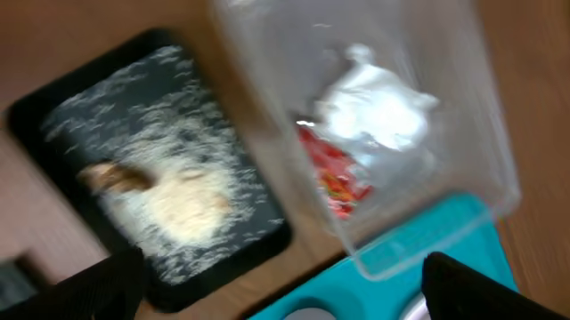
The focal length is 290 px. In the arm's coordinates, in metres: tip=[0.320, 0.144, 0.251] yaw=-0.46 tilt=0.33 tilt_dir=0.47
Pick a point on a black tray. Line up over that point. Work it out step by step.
Black tray: at (62, 163)
Going straight down, the gripper lands at: (242, 147)
Offset right in the picture ≈ -0.193 m
Offset up in the picture ≈ -0.012 m
Picture right, in the arm's axes = (cos(yaw), sin(yaw)) = (cos(-0.46), sin(-0.46)) = (0.896, -0.444)
Picture up, in the arm's axes = (-sin(yaw), cos(yaw)) = (0.444, 0.896)
Move = offset right × picture right + offset up × picture up = -0.193 × (0.896, -0.444) + (-0.012) × (0.444, 0.896) = (-0.178, 0.075) m
Target = tip + move = (0.320, 0.144) + (-0.178, 0.075) = (0.142, 0.219) m
Length of the move = √((-0.178)² + 0.075²) = 0.193 m
Already lined up (within 0.02 m)? 0.193 ≥ 0.02, so no
